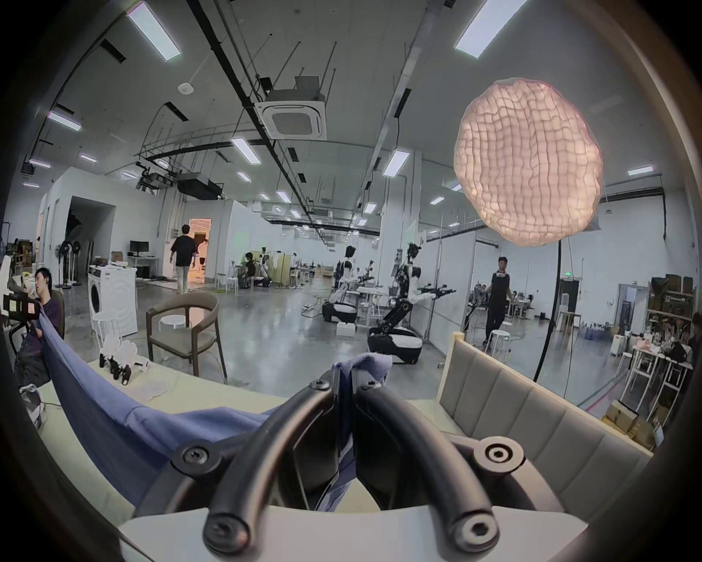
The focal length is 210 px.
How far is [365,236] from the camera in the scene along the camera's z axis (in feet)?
24.431

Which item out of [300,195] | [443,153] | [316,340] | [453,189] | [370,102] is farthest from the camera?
[300,195]

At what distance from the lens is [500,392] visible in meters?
0.548

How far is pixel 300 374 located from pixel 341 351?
84.1 cm

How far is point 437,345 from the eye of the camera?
2971 mm

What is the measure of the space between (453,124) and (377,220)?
4357mm

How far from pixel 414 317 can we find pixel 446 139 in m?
4.782

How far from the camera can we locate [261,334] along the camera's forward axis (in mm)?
2981

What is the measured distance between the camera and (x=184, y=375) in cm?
80.0

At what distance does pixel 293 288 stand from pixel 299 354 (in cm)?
479.8

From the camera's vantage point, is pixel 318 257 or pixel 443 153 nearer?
pixel 443 153

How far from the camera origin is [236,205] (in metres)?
6.178

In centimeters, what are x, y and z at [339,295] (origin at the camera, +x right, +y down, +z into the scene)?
(-23.1, 28.7, 415.7)

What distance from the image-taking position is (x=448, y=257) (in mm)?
2946

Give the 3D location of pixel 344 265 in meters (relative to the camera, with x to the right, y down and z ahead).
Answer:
(-0.131, -0.313, 4.024)

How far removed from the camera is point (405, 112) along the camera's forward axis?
3.753m

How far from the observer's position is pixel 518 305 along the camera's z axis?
6784mm

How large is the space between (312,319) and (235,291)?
9.301 feet

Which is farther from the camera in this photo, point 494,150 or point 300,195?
point 300,195

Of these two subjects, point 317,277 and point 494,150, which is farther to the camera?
point 317,277

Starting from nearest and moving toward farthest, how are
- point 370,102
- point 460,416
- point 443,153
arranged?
point 460,416
point 370,102
point 443,153

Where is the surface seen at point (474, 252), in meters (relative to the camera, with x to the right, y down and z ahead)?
(1.526, -0.364, 2.282)

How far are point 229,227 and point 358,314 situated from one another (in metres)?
5.097
